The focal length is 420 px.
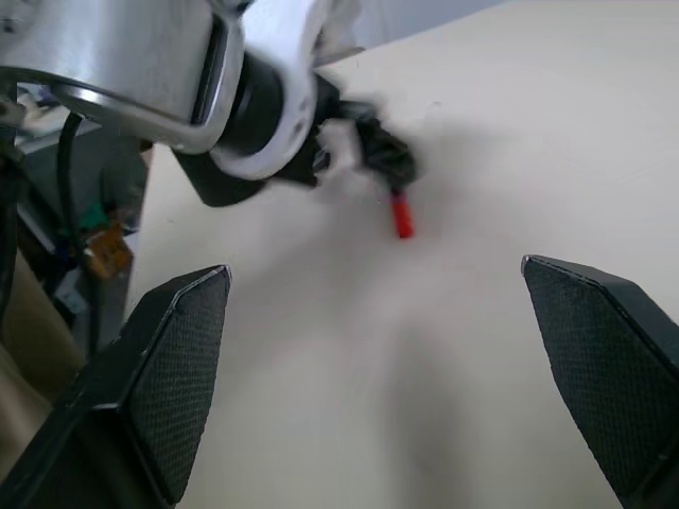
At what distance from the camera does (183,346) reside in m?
0.071

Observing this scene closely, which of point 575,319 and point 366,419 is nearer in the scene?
point 575,319

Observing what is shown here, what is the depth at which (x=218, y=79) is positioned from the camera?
0.152 metres

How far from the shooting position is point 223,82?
0.153 meters

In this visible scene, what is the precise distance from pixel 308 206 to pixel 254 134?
0.111m

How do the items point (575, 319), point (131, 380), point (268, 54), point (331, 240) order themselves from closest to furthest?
point (131, 380) → point (575, 319) → point (268, 54) → point (331, 240)

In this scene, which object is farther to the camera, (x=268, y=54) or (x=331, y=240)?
(x=331, y=240)

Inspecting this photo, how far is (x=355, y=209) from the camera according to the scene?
27.5cm

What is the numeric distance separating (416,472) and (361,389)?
0.130 ft

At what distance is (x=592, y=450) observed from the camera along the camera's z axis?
0.245ft

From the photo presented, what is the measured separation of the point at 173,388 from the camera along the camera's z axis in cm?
6.7

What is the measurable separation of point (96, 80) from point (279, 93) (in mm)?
81

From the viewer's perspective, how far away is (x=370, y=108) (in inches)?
9.83

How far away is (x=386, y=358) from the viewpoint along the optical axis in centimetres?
17.5

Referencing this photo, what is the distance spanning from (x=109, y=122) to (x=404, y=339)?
0.139 m

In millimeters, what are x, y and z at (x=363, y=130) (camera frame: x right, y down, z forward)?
(17, -72, 246)

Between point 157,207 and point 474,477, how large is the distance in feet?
1.121

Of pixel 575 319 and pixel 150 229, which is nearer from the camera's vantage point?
pixel 575 319

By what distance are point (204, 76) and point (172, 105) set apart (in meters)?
0.018

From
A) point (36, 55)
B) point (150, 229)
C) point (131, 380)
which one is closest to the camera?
point (131, 380)

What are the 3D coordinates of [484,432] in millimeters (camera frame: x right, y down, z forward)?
(48, 57, 133)

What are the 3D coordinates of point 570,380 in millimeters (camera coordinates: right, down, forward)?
(47, 25, 82)

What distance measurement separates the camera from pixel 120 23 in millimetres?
126
